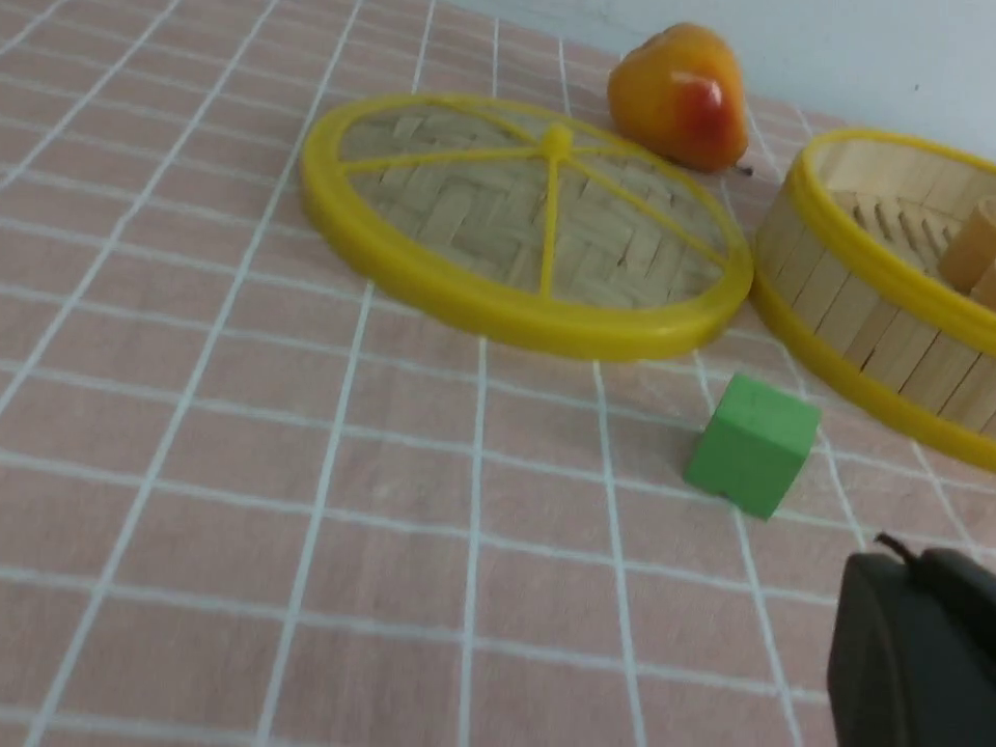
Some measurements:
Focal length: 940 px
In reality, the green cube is 3.5 cm wide.
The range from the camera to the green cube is 32.8 cm.
